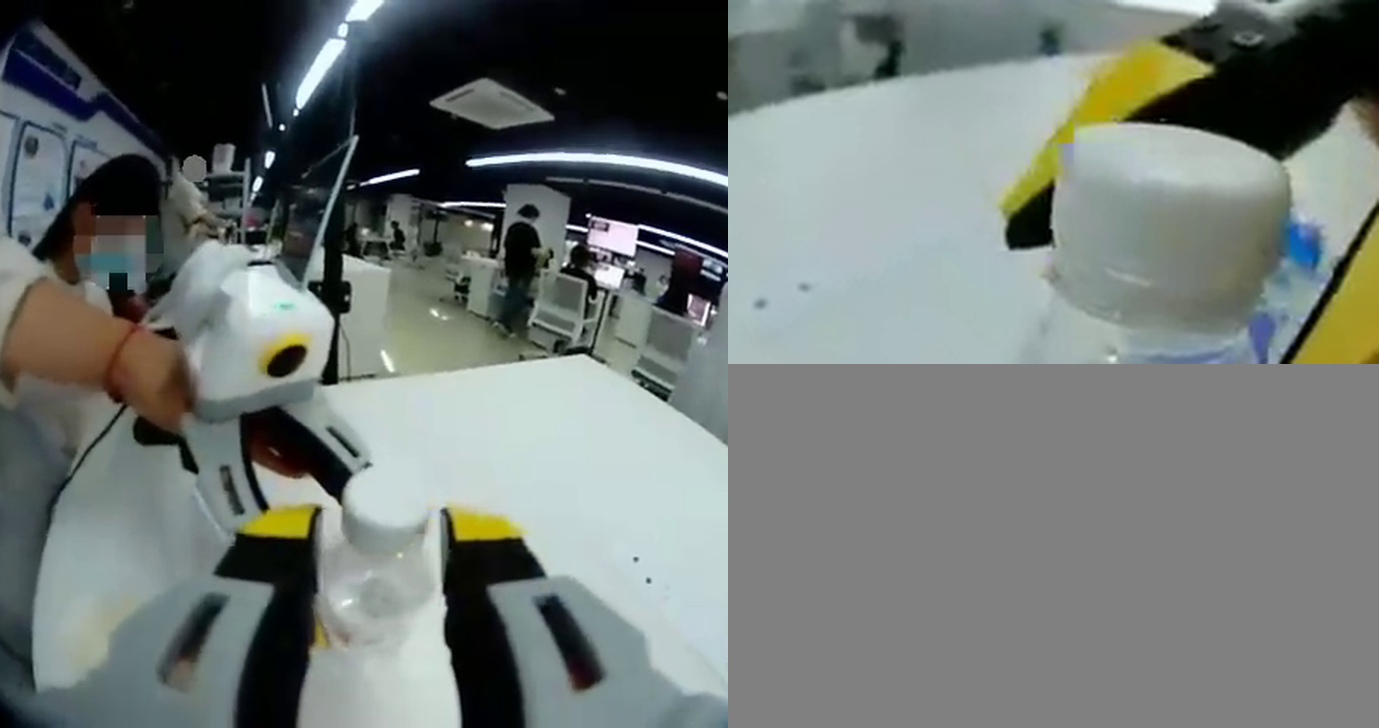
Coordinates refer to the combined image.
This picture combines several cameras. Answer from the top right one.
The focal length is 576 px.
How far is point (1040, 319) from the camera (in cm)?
36.4
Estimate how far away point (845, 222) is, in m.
0.463
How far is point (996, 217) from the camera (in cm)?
50.2
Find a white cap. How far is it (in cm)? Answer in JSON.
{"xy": [1172, 203], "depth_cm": 6.4}
